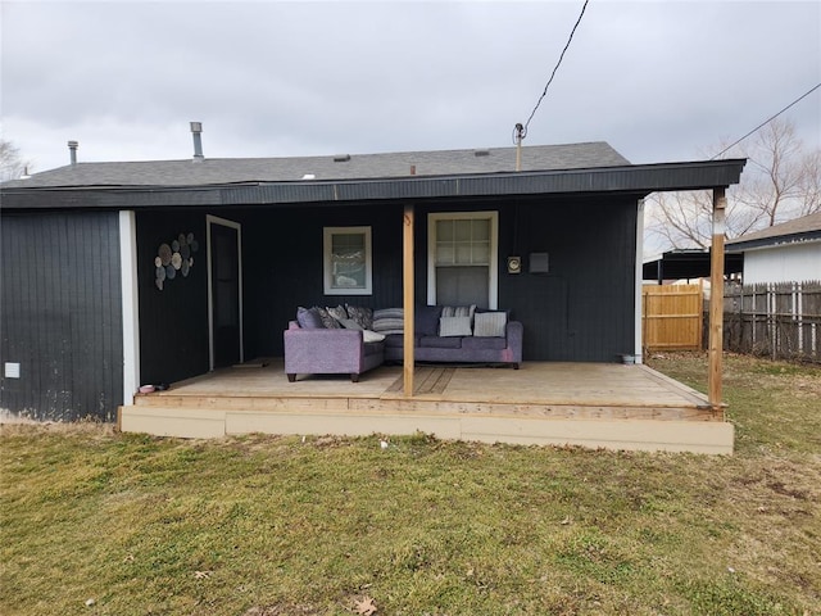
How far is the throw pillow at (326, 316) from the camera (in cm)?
534.4
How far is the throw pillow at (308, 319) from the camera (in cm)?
488.3
